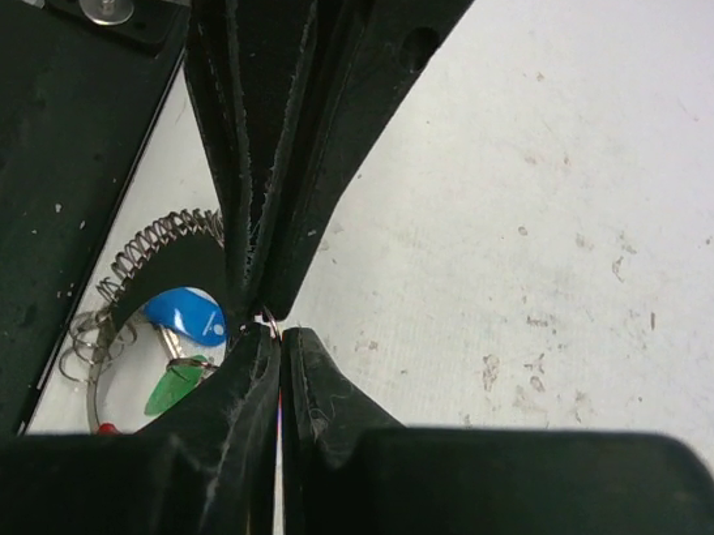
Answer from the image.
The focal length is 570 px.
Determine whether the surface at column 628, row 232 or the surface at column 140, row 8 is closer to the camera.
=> The surface at column 140, row 8.
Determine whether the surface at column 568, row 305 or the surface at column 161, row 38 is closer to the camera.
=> The surface at column 161, row 38.
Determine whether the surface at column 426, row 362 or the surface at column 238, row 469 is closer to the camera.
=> The surface at column 238, row 469.
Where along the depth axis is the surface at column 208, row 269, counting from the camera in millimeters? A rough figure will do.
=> 185 mm.
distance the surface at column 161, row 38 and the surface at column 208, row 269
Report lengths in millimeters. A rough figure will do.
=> 201 mm.
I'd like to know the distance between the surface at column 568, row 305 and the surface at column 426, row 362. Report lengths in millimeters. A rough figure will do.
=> 114 mm.
